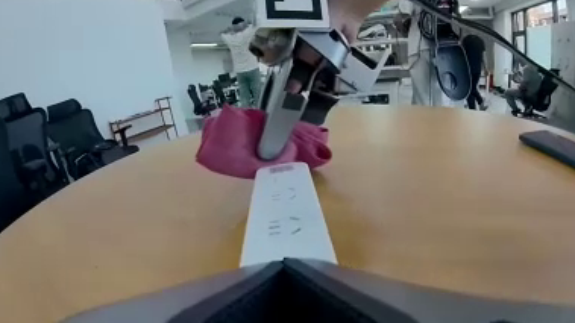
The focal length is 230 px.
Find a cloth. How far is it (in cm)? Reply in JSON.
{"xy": [231, 135], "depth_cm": 22.4}
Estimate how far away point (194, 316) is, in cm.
6.2
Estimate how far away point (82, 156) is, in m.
1.47
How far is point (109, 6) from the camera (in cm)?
195.5
